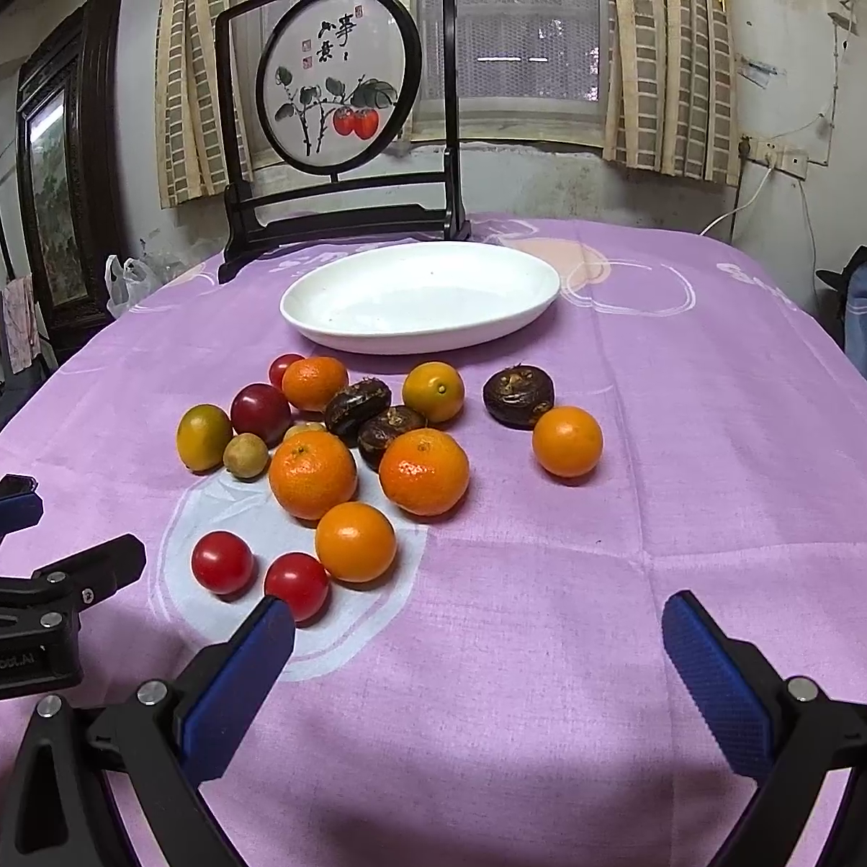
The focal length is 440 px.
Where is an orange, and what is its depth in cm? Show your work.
Position in the image: (423, 469)
Edges: (385, 451), (464, 491)
Span in pixels = √((464 - 385)² + (491 - 451)²) = 89 px
Real span ≈ 4.3 cm
Distance from the camera = focal length · real span / span in pixels = 440 · 4.3 / 89 = 21.3 cm
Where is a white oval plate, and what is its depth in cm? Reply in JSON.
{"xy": [428, 297], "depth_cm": 41.2}
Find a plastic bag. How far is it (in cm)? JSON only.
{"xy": [132, 281], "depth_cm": 88.9}
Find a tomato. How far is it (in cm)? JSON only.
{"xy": [219, 560], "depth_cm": 17.1}
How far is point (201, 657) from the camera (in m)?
0.073
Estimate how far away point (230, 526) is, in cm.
21.4
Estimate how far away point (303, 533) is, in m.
0.212
